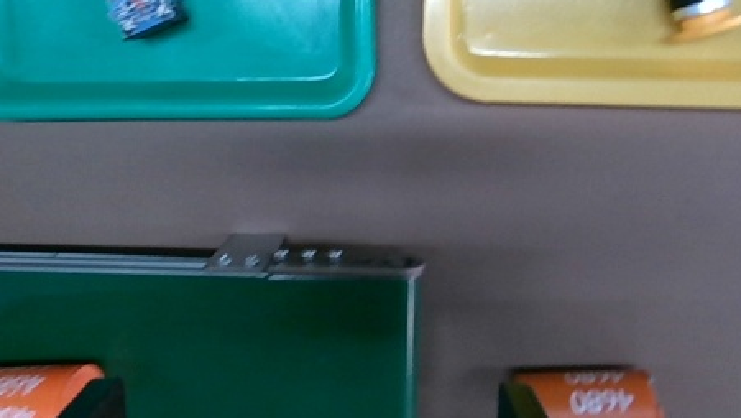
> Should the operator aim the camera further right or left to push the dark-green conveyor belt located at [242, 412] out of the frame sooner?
right
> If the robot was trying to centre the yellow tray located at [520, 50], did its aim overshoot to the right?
no
